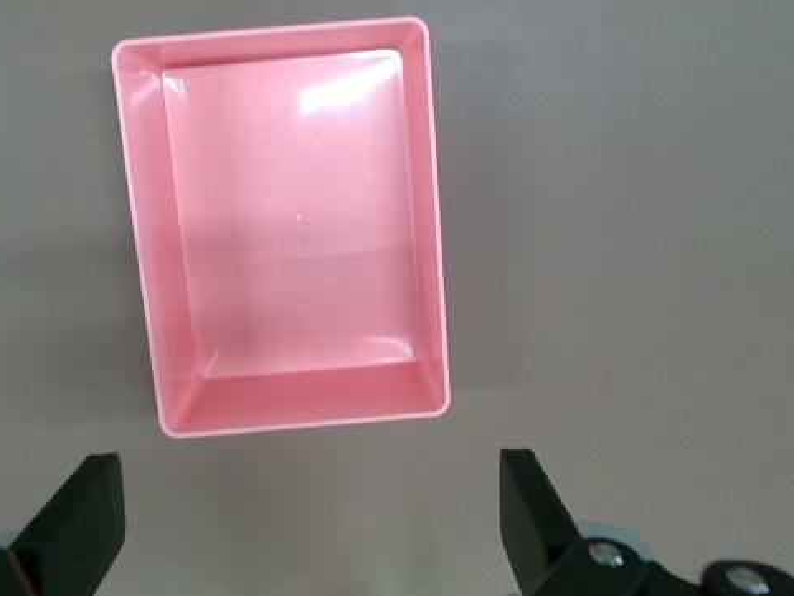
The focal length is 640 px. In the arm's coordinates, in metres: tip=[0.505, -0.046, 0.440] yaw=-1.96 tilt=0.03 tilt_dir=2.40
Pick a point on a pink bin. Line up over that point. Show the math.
Pink bin: pixel (281, 170)
Where the gripper would land: (341, 225)
Gap right in the image ≈ -0.055 m
Gap up in the image ≈ 0.052 m
Image right, in the arm's axes = (cos(yaw), sin(yaw)) = (cos(-1.96), sin(-1.96)) = (-0.379, -0.925)
Image up, in the arm's axes = (-sin(yaw), cos(yaw)) = (0.925, -0.379)
Move = gap right · image right + gap up · image up = -0.055 · (-0.379, -0.925) + 0.052 · (0.925, -0.379) = (0.069, 0.031) m
New position = tip + move = (0.505, -0.046) + (0.069, 0.031) = (0.574, -0.015) m
Distance to move = √(0.069² + 0.031²) = 0.076 m
Lined up to begin with (within 0.02 m)? 0.076 ≥ 0.02, so no
